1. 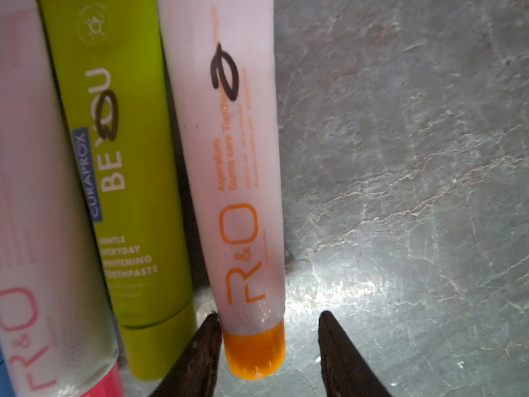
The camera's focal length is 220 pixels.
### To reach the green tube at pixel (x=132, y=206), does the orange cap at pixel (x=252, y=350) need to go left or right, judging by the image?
left

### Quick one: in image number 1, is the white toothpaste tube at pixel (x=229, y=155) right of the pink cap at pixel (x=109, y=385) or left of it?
right

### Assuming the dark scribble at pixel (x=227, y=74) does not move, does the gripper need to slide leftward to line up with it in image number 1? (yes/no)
yes

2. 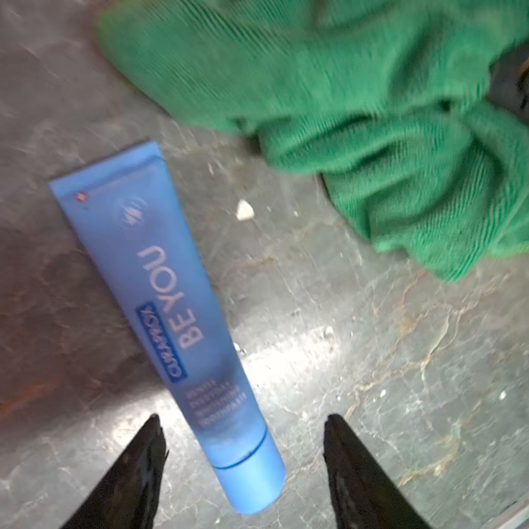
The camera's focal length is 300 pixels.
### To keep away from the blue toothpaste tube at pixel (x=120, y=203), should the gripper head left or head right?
right

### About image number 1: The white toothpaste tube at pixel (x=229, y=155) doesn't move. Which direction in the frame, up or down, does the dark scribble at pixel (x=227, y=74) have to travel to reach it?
down

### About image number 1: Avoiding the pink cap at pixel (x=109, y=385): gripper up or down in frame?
up

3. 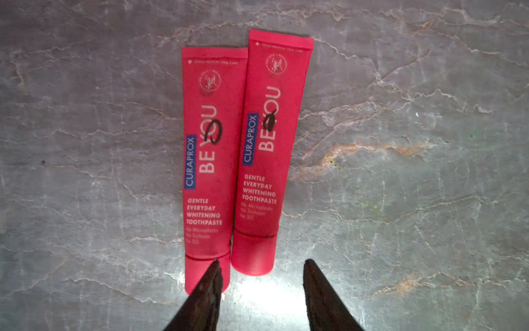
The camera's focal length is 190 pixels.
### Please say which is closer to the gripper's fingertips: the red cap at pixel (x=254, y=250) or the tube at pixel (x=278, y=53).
the red cap

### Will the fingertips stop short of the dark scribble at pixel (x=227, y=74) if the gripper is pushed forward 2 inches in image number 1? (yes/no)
no

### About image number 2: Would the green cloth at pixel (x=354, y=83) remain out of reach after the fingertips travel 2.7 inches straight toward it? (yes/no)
yes

